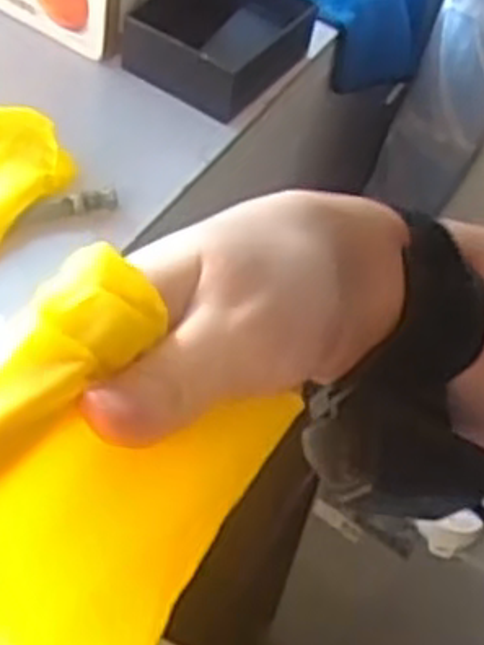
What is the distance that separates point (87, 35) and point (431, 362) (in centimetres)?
61.0

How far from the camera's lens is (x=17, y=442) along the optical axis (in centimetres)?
24.3

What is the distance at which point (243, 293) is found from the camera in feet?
0.96

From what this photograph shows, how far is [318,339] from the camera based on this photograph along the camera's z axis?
0.994 ft

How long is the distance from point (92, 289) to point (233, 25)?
654 mm

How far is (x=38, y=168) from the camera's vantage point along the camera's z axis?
0.77 m

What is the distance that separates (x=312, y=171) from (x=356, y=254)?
0.75m

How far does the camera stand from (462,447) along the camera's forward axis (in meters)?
0.39

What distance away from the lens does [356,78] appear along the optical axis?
1067 millimetres

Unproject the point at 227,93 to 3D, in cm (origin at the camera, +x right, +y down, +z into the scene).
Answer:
(-1.1, -18.3, 85.1)

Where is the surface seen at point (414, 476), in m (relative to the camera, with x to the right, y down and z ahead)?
(0.055, 0.049, 0.369)

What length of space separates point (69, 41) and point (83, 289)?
68.5cm

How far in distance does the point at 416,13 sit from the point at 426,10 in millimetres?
17

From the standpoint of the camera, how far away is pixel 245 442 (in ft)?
0.95

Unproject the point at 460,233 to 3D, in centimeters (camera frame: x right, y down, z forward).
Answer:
(7.7, -3.2, 39.4)

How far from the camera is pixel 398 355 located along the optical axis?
1.214 feet

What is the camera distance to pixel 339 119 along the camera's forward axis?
109.1cm
